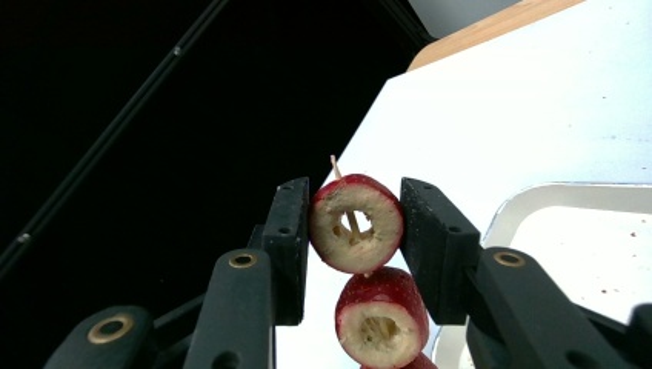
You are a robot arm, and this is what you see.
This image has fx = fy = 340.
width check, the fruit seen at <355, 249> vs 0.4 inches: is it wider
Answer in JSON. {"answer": true}
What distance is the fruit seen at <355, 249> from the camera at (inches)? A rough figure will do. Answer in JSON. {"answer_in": 3}
